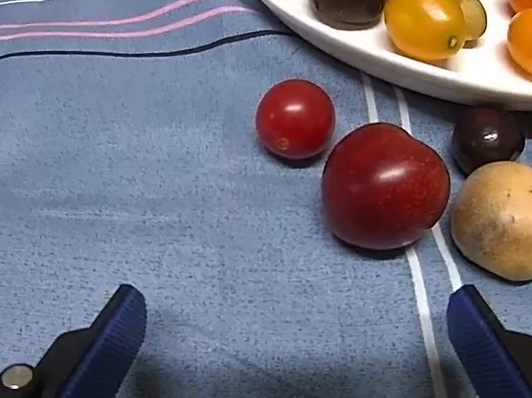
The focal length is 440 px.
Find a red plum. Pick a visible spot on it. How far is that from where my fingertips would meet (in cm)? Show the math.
Where the fingertips would meet: pixel (293, 284), depth ~ 13.1 cm
Red plum: pixel (383, 186), depth ~ 12.6 cm
Ahead = object depth - fingertip depth = 12.6 - 13.1 = -0.5 cm
Right of the fingertips ~ 2.6 cm
Down from the fingertips ~ -3.0 cm
Straight-line distance = sqrt(ahead**2 + right**2 + down**2) = sqrt((-0.5)**2 + 2.6**2 + (-3.0)**2) = 4.0 cm
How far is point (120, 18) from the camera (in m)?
0.230
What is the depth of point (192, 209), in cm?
15.5
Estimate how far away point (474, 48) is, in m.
0.216
